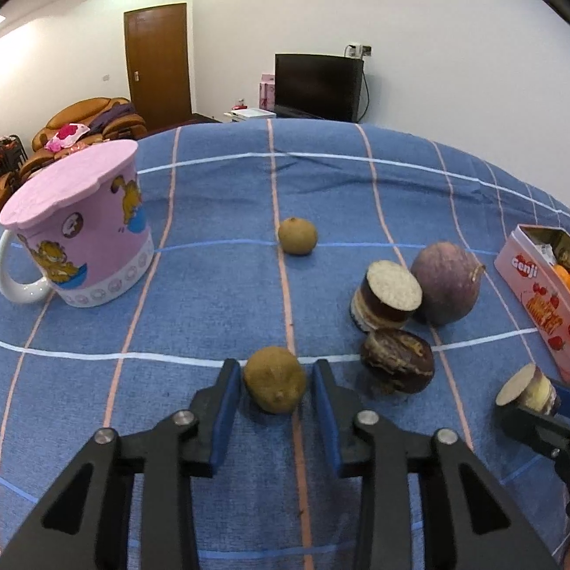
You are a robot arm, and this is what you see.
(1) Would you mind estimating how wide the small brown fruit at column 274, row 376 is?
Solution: 2.4 cm
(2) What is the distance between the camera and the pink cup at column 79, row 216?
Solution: 10.5 cm
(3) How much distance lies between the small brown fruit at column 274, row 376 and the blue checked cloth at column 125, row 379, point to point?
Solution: 7.7 cm
